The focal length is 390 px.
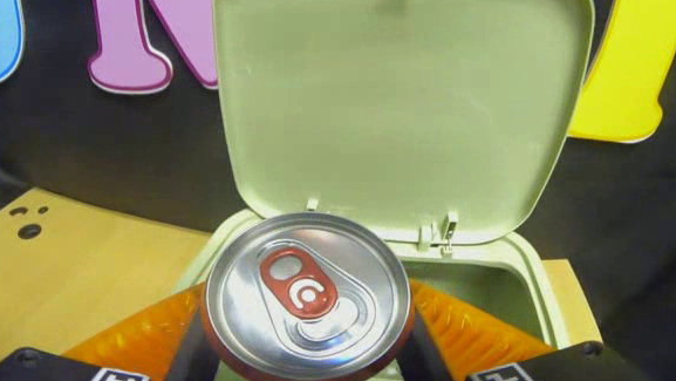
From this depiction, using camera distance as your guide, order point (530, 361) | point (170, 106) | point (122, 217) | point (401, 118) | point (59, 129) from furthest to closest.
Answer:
point (122, 217), point (59, 129), point (170, 106), point (401, 118), point (530, 361)

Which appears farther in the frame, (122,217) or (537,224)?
(122,217)

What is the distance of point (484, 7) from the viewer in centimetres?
14.3

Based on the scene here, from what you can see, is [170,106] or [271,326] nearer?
[271,326]

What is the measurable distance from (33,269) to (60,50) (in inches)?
17.05

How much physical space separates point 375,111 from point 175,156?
1.111ft

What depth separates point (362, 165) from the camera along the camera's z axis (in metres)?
0.209

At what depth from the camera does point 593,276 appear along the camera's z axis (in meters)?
0.543

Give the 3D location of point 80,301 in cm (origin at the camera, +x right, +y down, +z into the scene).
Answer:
(-37.6, 21.3, 45.3)

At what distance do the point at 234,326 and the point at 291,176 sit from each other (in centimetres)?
13.3

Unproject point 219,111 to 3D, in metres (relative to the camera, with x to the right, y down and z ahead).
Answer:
(-0.124, -0.091, 0.375)

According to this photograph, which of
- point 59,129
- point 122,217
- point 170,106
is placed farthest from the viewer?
point 122,217

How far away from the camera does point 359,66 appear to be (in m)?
0.172

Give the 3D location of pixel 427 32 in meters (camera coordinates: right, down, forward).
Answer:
(0.043, -0.080, 0.156)

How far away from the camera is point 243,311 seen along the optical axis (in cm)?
9.8

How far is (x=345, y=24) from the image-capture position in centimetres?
15.8

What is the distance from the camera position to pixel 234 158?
213mm

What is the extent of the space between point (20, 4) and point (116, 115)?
21.8 cm

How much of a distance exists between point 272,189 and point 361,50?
0.352 ft

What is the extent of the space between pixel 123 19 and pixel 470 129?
34.5cm

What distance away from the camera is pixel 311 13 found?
0.156 meters

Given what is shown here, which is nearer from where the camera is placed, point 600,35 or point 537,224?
point 600,35

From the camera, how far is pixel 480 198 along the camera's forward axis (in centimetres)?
21.2
